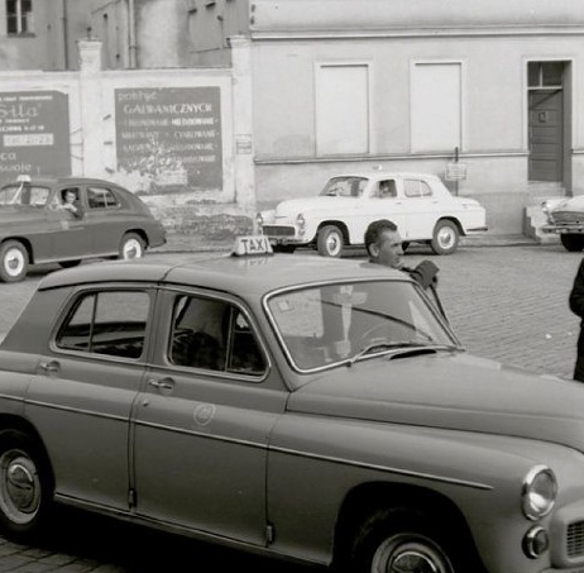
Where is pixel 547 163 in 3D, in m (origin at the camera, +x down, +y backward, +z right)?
(-2.95, -35.41, 6.17)

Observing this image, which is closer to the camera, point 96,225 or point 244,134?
point 96,225

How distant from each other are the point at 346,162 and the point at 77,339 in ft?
83.2

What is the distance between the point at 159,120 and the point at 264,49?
2941 mm

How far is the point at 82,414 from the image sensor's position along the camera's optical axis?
7.79 metres

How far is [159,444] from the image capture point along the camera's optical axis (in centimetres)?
740

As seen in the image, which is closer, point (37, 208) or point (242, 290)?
point (242, 290)

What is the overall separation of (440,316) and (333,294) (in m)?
0.91

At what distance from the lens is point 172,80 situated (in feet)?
104

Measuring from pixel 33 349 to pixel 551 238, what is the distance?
25.3 metres

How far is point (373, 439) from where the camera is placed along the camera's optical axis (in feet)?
21.5

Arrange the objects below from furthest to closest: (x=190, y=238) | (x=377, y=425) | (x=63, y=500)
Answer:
(x=190, y=238), (x=63, y=500), (x=377, y=425)

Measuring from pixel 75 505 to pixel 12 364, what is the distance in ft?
3.25

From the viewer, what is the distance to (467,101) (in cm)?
3387

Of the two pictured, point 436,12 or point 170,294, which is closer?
point 170,294

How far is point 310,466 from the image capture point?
670cm

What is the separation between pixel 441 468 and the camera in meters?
6.25

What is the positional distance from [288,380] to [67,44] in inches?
1741

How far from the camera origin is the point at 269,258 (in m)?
8.06

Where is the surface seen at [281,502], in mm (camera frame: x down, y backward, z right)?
(1010, -6826, -50)

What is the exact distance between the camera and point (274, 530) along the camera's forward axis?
271 inches

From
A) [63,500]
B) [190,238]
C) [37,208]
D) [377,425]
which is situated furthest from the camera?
[190,238]

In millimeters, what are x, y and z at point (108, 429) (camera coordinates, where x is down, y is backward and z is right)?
(751, -7668, -967)
